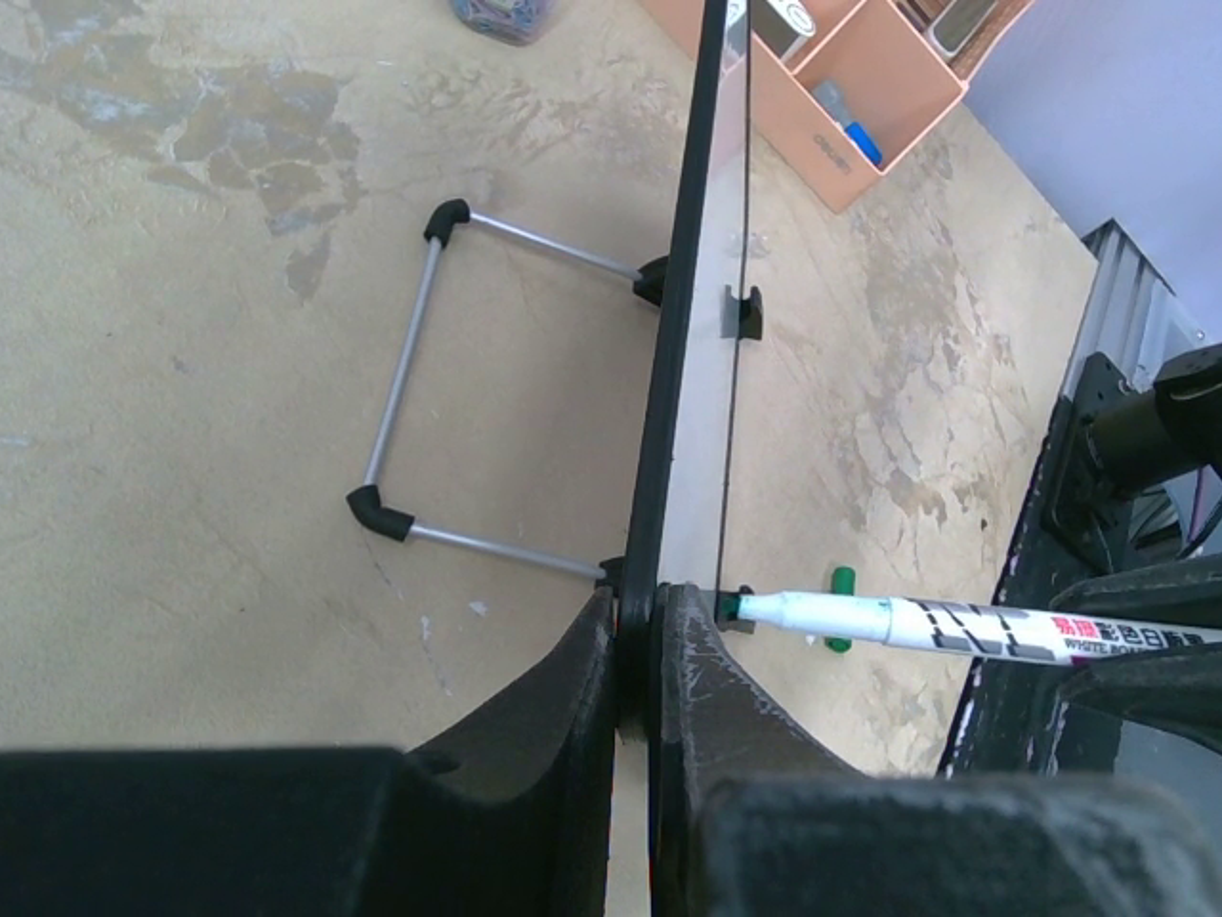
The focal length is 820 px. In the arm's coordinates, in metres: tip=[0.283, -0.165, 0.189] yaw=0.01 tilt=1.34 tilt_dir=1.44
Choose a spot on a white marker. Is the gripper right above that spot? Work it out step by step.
White marker: at (1051, 639)
Where the gripper would land: (413, 739)
Error right in the picture: about 0.072 m
Error up in the picture: about -0.004 m
Picture right, in the arm's axes = (cos(yaw), sin(yaw)) = (cos(0.01), sin(0.01)) = (1.000, 0.010)
Picture up, in the arm's axes = (-sin(yaw), cos(yaw)) = (-0.010, 1.000)
Move = error right * picture right + error up * picture up = 0.072 * (1.000, 0.010) + (-0.004) * (-0.010, 1.000) = (0.072, -0.003) m
Target = tip + move = (0.283, -0.165) + (0.072, -0.003) = (0.355, -0.168) m
Distance to move = sqrt(0.072^2 + (-0.003)^2) = 0.072 m
Lined up (within 0.02 m)? 0.072 >= 0.02, so no
